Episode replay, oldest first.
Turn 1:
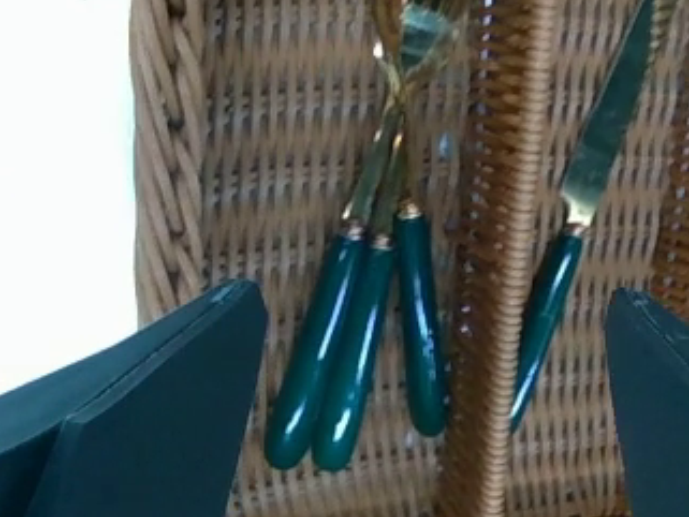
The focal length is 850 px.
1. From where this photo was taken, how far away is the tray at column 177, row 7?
~0.20 metres
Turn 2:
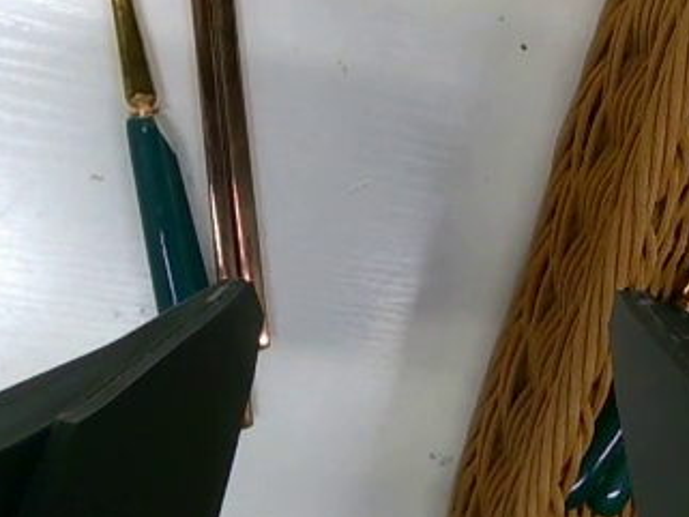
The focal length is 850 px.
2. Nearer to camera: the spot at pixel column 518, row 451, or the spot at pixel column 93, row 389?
the spot at pixel column 93, row 389
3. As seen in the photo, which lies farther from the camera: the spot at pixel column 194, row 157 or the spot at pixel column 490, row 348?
the spot at pixel column 490, row 348
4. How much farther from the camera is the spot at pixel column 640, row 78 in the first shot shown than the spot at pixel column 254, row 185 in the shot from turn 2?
0.04 metres
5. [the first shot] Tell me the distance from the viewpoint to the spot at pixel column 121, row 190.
~0.27 metres
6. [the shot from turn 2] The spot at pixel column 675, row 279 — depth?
~0.28 metres
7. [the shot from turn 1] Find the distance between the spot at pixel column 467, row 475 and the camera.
~0.28 metres
